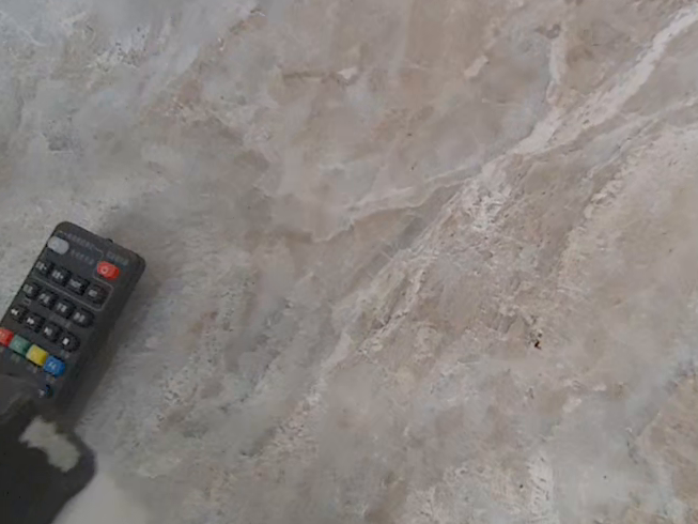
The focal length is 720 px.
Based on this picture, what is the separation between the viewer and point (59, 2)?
1.299 feet

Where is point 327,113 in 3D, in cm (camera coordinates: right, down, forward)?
(-0.5, -5.4, 29.6)

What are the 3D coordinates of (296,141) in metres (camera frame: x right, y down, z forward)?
(-0.017, -0.044, 0.299)

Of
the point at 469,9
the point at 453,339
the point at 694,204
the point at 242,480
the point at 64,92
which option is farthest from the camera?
the point at 64,92

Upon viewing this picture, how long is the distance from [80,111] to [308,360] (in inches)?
6.70

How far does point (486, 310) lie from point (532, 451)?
1.82 inches

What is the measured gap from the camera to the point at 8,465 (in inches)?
6.17

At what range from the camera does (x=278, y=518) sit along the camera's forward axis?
9.81 inches

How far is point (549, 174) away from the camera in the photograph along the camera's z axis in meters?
0.242

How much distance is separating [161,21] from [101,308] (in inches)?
5.32

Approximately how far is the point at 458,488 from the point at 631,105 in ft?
0.437

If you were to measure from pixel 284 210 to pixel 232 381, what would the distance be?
0.204ft

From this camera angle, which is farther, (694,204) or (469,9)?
(469,9)

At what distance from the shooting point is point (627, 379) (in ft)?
0.679

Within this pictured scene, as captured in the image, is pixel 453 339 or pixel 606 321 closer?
pixel 606 321

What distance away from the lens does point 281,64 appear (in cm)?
31.6

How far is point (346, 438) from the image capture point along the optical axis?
9.70 inches

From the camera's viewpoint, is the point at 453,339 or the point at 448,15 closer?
the point at 453,339

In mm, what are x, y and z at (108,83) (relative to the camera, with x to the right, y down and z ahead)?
(-101, -74, 360)

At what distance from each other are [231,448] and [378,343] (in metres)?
0.061

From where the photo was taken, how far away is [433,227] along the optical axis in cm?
25.7

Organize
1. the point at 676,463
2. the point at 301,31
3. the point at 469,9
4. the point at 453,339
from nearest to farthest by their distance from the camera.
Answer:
1. the point at 676,463
2. the point at 453,339
3. the point at 469,9
4. the point at 301,31

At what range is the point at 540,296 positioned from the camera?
0.229 meters
